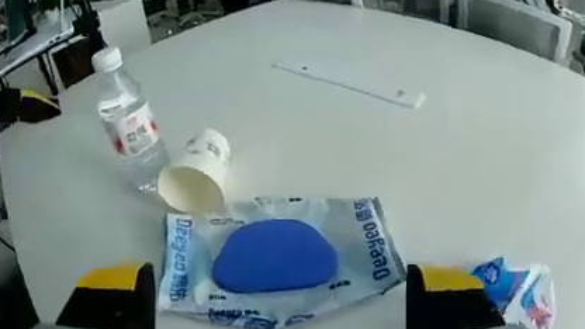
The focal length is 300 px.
Scanning this photo from top to bottom, which do you reach first, the bottle at pixel <125, 114> or the paper cup? the bottle
Swinging the camera to the left, is the paper cup lost from view earlier or later than the middle of the current shot? later
